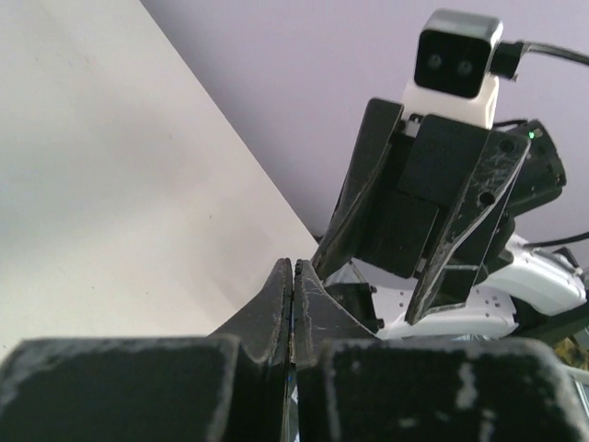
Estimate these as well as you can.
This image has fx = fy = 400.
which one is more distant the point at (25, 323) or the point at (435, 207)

the point at (25, 323)

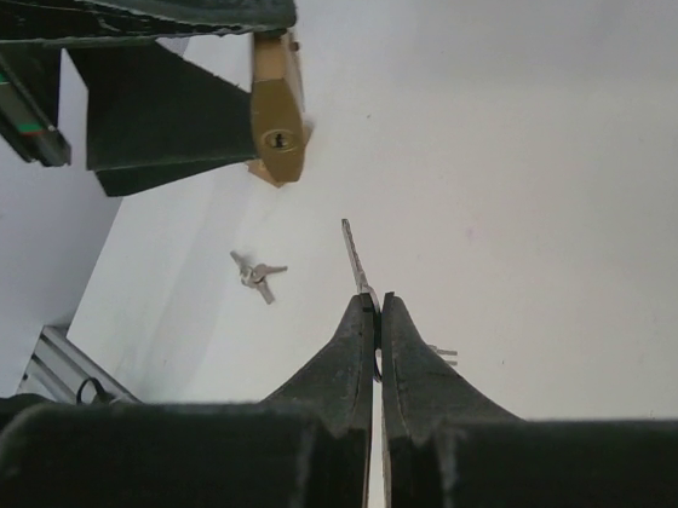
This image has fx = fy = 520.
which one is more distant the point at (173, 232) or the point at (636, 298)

the point at (173, 232)

